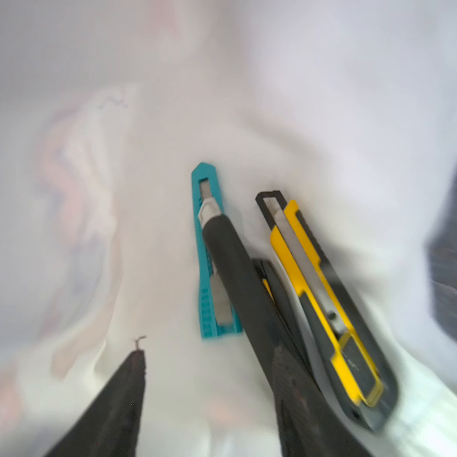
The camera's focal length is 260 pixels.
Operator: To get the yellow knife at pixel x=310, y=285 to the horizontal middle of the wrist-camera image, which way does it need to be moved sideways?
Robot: left
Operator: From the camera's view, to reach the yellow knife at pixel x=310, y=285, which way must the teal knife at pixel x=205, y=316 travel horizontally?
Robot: right
